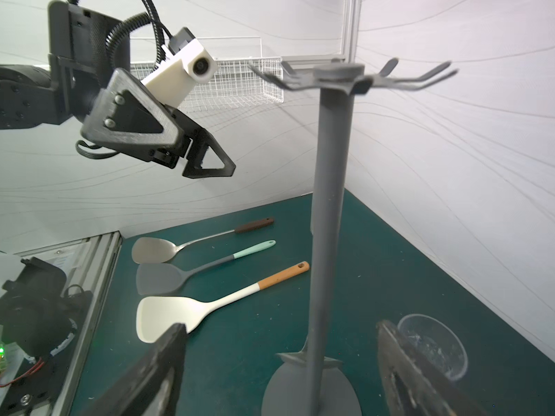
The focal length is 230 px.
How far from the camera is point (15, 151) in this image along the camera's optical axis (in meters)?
0.529

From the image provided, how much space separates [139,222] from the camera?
696 mm

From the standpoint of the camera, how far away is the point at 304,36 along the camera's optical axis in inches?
24.36

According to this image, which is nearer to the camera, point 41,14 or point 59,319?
point 59,319

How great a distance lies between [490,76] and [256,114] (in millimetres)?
512

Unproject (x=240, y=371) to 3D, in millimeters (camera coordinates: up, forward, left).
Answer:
(-249, 389, 61)

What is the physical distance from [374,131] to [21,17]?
808 millimetres

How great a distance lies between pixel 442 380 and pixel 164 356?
0.085m

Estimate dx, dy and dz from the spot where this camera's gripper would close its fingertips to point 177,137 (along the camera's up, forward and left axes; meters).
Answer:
(0.109, 0.117, 0.093)

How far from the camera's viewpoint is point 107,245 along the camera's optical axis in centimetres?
63.8

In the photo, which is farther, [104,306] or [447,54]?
[104,306]

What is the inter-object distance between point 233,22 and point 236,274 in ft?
1.833

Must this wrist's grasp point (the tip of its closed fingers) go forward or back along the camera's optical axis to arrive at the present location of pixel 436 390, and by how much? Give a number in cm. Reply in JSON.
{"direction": "back", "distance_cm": 3.3}

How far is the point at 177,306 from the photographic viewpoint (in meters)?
0.468

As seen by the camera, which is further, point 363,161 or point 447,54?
point 363,161

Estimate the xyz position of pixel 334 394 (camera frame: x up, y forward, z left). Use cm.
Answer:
(-26.3, 35.9, -8.7)

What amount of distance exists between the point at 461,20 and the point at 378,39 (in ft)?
0.684

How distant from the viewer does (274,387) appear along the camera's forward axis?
36.6 cm

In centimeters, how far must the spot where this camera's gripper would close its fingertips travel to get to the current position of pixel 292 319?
39.7

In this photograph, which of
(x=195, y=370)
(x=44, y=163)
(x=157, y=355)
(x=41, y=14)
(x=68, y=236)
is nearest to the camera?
(x=157, y=355)

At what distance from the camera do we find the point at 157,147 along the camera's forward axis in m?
0.215

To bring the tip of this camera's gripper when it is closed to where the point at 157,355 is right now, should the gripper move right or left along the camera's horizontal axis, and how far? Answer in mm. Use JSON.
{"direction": "left", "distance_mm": 39}

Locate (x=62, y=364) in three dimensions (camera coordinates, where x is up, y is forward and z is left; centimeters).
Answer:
(-23.8, 38.9, 35.1)

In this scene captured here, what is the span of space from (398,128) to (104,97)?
61.0cm

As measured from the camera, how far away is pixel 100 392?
1.216 ft

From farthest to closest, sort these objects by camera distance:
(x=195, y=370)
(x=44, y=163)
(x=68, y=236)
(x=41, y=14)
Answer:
(x=68, y=236) → (x=44, y=163) → (x=41, y=14) → (x=195, y=370)

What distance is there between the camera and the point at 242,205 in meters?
0.787
